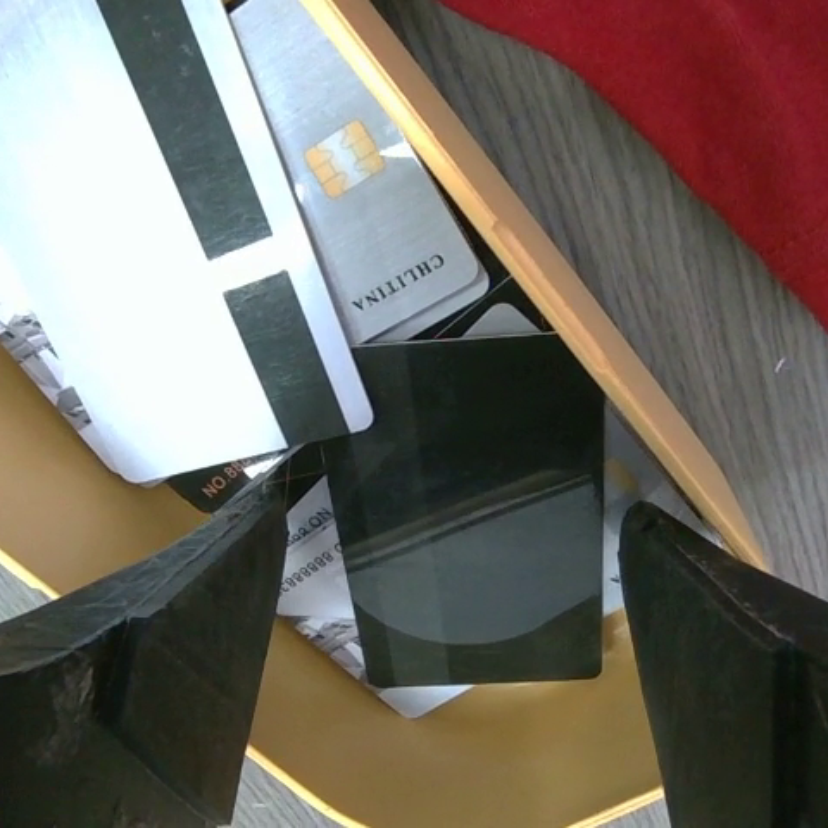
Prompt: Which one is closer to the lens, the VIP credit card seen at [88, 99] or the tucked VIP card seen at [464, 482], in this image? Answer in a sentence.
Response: Between the VIP credit card seen at [88, 99] and the tucked VIP card seen at [464, 482], the one that comes first in depth is the VIP credit card.

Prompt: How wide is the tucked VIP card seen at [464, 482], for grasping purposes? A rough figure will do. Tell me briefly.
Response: The tucked VIP card seen at [464, 482] measures 5 centimeters across.

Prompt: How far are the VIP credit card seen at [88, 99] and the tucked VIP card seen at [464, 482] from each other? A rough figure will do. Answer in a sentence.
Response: In the real scene, the VIP credit card seen at [88, 99] and the tucked VIP card seen at [464, 482] are separated by 9 centimeters, point to point.

